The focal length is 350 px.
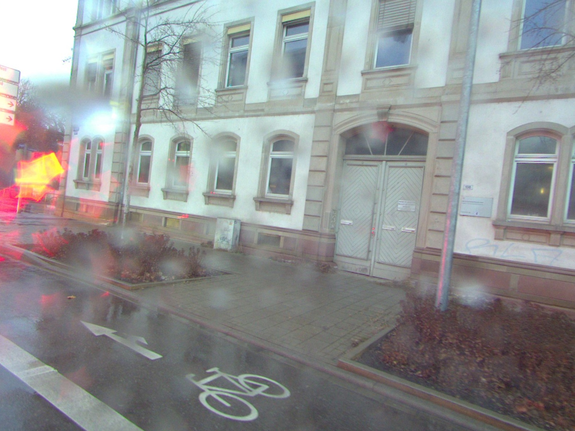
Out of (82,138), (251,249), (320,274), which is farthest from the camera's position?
(82,138)

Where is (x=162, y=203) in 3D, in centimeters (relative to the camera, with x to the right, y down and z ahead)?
(-499, -45, 1453)

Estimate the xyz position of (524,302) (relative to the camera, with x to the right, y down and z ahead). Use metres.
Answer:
(5.03, 1.77, 7.21)

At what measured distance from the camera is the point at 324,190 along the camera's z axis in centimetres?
1022

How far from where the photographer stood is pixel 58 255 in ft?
27.1

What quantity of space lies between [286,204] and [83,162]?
12569 mm

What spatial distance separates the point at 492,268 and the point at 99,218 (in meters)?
16.1

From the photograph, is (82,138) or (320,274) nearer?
(320,274)

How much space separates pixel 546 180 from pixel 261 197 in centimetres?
771

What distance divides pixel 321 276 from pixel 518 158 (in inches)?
209

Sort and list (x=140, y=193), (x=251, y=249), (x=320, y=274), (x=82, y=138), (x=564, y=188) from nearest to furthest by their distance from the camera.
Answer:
(x=564, y=188) → (x=320, y=274) → (x=251, y=249) → (x=140, y=193) → (x=82, y=138)

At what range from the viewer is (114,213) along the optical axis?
52.1ft

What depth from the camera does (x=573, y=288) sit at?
681 cm

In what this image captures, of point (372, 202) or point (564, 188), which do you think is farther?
point (372, 202)

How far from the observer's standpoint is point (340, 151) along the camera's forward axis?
10.3 m

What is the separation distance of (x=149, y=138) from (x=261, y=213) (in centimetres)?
687

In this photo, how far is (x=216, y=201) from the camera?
42.0 feet

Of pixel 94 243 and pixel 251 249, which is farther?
pixel 251 249

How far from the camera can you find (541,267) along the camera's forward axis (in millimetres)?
7136

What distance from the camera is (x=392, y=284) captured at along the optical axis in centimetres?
853

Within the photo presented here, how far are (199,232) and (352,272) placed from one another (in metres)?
6.00

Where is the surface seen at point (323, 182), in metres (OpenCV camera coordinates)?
(1.05, -0.91, 10.27)

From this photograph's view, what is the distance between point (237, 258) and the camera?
35.5 feet
